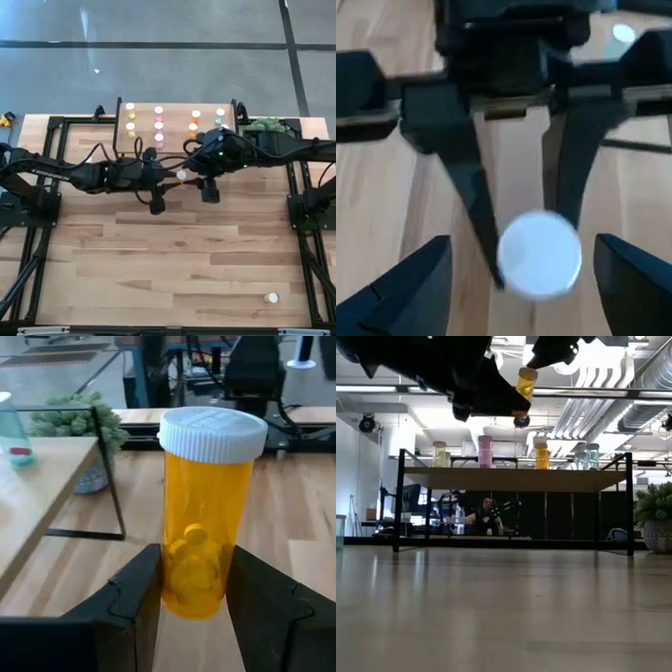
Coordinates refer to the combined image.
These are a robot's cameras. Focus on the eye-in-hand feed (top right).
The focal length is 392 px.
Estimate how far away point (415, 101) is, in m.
0.155
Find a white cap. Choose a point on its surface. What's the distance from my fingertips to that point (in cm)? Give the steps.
Where the fingertips would meet: at (530, 249), depth: about 10.9 cm
White cap: at (539, 253), depth: about 13.2 cm
Forward = object depth - fingertip depth = 13.2 - 10.9 = 2.3 cm
Right of the fingertips: about 0.5 cm
Down from the fingertips: about 0.5 cm
Straight-line distance = sqrt(forward^2 + right^2 + down^2) = sqrt(2.3^2 + 0.5^2 + 0.5^2) = 2.4 cm
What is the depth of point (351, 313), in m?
0.063
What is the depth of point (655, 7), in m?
0.546
